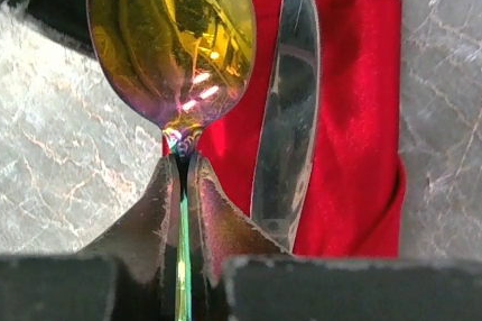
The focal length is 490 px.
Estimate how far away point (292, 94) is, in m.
0.176
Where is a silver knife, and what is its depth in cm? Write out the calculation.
Position in the image: (287, 133)
Opposite edges: (265, 111), (316, 119)
Apparent span = sqrt((316 - 265)^2 + (119 - 111)^2) = 52 px
Actual span: about 1.8 cm
Depth = focal length * actual span / apparent span = 490 * 1.8 / 52 = 17.0 cm
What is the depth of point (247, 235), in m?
0.088
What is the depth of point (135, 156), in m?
0.197
